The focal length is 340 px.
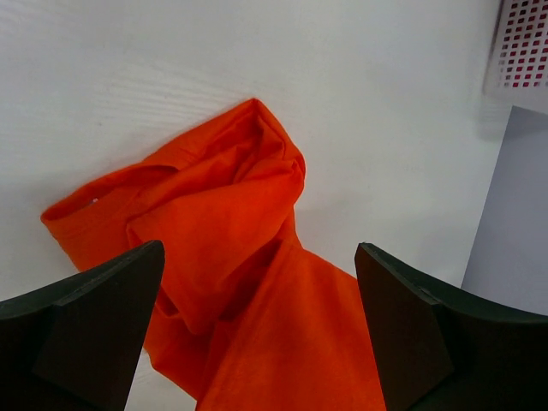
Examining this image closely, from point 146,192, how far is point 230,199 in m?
0.054

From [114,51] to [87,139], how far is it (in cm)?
5.3

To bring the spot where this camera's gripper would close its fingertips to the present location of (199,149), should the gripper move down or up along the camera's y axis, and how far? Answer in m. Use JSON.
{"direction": "up", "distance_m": 0.059}

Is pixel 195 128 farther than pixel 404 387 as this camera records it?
Yes

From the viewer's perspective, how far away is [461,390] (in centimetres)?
7.0

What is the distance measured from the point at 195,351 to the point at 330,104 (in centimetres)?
24.2

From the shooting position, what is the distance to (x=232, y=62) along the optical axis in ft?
0.788

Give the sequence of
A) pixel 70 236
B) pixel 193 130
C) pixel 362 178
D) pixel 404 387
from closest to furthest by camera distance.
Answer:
pixel 404 387, pixel 70 236, pixel 193 130, pixel 362 178

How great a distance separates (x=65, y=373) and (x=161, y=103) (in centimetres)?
17.6

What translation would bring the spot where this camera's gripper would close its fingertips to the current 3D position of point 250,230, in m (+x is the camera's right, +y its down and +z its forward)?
(-0.009, -0.003, 0.090)

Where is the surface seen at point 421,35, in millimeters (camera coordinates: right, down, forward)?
(173, -201, 380)

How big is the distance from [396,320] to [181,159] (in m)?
0.169

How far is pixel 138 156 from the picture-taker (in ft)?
0.706

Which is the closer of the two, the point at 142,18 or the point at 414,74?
the point at 142,18

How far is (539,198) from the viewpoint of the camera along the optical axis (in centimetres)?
63.3

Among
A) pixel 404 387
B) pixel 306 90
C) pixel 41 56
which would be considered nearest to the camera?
pixel 404 387

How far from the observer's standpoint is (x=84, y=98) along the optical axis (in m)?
0.188

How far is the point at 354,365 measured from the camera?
20.9cm

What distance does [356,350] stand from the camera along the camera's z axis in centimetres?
21.5

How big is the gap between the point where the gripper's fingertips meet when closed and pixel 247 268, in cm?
10.6

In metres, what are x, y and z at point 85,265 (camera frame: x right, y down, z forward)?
(-0.113, 0.034, 0.202)

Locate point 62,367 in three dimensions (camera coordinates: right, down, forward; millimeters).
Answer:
(-50, 38, 79)

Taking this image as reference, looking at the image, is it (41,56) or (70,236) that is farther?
(70,236)

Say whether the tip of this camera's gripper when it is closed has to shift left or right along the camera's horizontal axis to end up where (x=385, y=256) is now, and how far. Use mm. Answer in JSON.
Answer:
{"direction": "right", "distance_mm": 48}

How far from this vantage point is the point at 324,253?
1.205 ft

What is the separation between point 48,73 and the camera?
0.573 feet

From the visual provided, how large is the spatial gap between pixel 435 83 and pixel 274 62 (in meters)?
0.268
